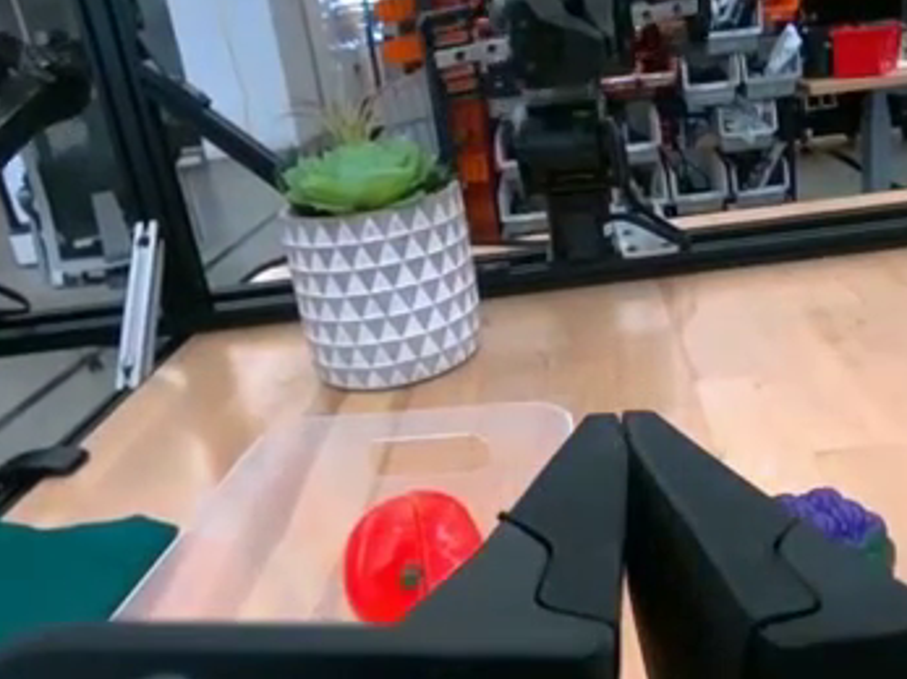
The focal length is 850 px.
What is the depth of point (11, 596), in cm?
39.4
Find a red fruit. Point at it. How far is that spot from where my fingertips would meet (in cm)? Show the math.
Where the fingertips would meet: pixel (618, 449), depth ≈ 10.9 cm
Red fruit: pixel (416, 536), depth ≈ 32.9 cm
Ahead = object depth − fingertip depth = 32.9 − 10.9 = 22.0 cm
Right of the fingertips ≈ -5.7 cm
Down from the fingertips ≈ 7.2 cm
Total distance = √(ahead² + right² + down²) = √(22.0² + (-5.7)² + 7.2²) = 23.8 cm
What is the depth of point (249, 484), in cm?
49.4
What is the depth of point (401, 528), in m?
0.331
